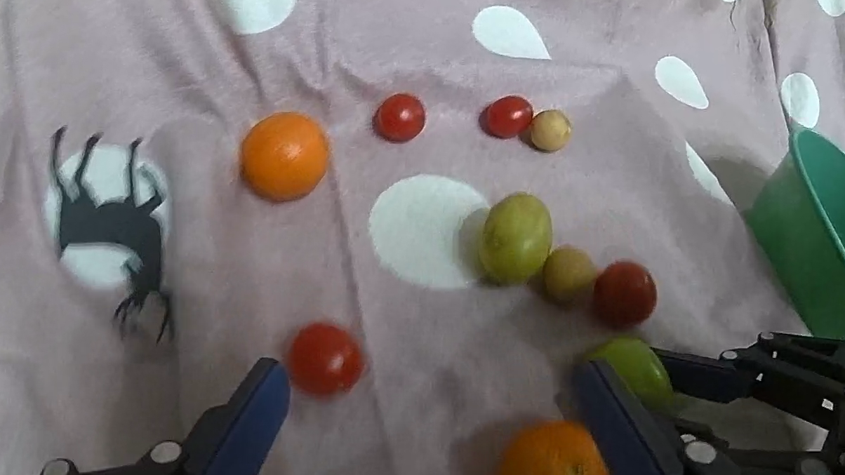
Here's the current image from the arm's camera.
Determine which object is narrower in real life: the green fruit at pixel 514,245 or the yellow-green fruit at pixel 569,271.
yellow-green fruit

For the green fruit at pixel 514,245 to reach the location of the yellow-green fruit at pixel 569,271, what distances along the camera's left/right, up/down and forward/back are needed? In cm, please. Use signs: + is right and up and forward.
(+2.7, -1.1, +0.5)

